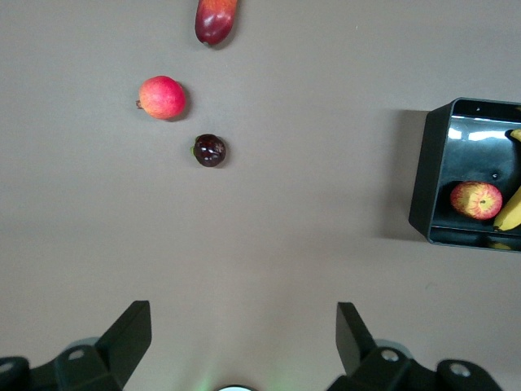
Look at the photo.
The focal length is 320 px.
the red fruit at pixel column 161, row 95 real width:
7.8 cm
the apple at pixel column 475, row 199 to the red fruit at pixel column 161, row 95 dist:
57.6 cm
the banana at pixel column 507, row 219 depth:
58.2 cm
